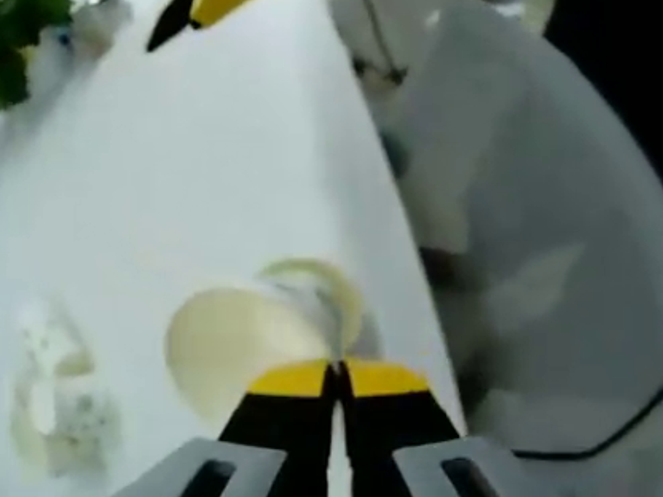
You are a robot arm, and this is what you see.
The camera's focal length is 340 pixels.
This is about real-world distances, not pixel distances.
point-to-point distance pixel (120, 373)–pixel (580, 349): 38.5 cm
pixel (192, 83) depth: 37.9 cm
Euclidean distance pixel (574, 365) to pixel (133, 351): 36.5 cm
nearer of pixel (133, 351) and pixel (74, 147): Pixel (133, 351)
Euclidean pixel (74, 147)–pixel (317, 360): 50.4 cm
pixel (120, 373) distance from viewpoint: 27.3 cm
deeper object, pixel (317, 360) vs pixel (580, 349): Pixel (580, 349)
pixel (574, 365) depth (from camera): 17.1 cm
